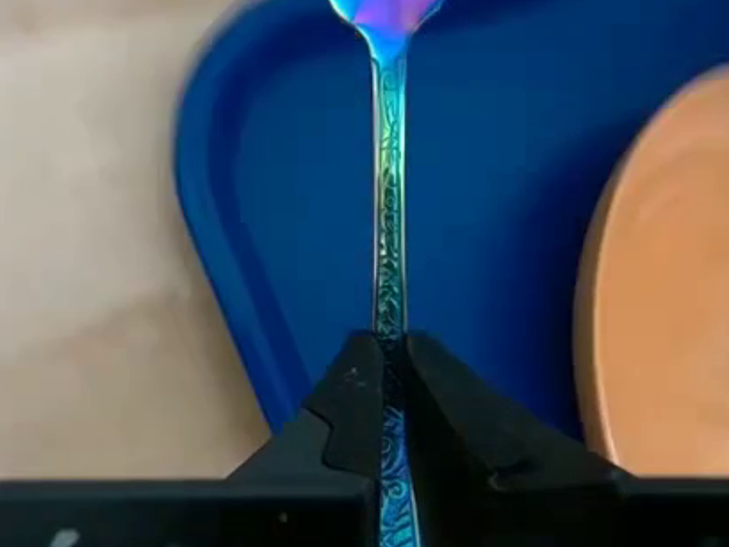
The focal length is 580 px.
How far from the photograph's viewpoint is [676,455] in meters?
0.25

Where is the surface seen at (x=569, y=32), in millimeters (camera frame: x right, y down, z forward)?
(95, -112, 270)

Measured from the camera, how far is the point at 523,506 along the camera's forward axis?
0.05 m

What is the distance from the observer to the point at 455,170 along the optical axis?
0.23 meters

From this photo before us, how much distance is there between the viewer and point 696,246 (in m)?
0.27

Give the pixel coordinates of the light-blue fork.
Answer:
[384, 152]

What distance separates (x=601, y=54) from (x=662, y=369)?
148 millimetres

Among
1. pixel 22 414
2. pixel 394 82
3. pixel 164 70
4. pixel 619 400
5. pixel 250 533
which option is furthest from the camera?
pixel 619 400

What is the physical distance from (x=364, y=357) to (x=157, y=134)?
0.13 m

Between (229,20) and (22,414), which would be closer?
(22,414)

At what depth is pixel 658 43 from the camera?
0.959 ft

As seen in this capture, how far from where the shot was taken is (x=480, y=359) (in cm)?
22.9

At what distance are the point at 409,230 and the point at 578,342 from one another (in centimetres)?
7.5

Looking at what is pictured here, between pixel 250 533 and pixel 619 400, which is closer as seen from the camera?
pixel 250 533

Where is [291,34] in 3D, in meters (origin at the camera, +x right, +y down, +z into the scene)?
(-0.025, -0.082, 0.195)

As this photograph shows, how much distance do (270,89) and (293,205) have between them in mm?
42

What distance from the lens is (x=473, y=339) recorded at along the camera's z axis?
0.755 feet

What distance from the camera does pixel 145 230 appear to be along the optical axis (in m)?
0.18
